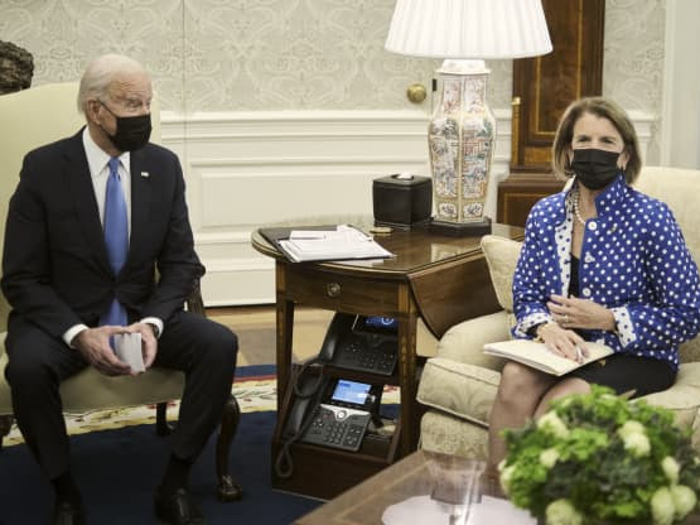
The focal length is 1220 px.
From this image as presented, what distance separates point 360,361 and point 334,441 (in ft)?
0.72

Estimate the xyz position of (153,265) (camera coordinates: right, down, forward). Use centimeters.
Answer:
(-53, 1, 327)

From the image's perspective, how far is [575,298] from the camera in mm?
2944

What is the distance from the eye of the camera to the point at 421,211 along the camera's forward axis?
3.62 m

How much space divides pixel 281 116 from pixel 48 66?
96 cm

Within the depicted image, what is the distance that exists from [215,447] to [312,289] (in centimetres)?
73

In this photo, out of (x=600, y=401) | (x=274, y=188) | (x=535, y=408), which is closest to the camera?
(x=600, y=401)

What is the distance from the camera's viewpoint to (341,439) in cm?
324

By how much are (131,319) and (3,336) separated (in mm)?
396

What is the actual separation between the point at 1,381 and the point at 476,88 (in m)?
1.50

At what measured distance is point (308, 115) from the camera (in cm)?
515

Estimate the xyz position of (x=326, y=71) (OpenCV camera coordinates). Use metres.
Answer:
(-0.10, -0.80, 5.14)

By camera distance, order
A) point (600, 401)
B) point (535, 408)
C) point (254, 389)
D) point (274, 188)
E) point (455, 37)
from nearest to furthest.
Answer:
point (600, 401) → point (535, 408) → point (455, 37) → point (254, 389) → point (274, 188)

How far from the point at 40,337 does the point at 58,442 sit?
10.5 inches

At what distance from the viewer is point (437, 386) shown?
118 inches

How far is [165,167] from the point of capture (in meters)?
3.31

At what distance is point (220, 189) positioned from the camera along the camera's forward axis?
17.0ft

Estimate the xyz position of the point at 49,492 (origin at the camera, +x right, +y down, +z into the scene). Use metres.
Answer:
(-0.82, 0.63, 3.34)

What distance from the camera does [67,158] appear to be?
10.4 feet

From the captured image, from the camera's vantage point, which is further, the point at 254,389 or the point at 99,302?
the point at 254,389

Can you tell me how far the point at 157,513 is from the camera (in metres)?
3.16

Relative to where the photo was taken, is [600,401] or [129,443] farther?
[129,443]

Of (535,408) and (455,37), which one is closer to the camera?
(535,408)
